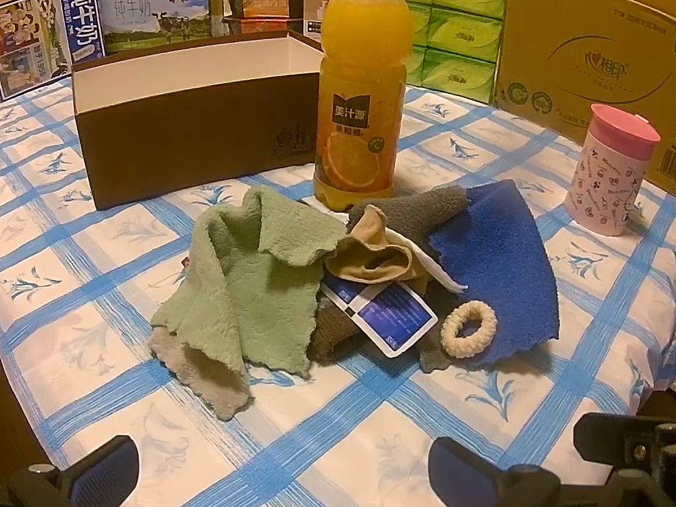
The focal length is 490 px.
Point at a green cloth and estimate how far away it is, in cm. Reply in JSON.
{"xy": [252, 319], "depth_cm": 36.9}
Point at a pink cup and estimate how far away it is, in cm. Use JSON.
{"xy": [619, 143], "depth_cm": 40.7}
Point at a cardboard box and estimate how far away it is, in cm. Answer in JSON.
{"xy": [619, 13], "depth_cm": 47.3}
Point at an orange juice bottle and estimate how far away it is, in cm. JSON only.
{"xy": [367, 23], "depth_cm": 36.7}
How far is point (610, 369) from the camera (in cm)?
33.8
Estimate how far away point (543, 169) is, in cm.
58.7
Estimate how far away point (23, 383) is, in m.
0.340
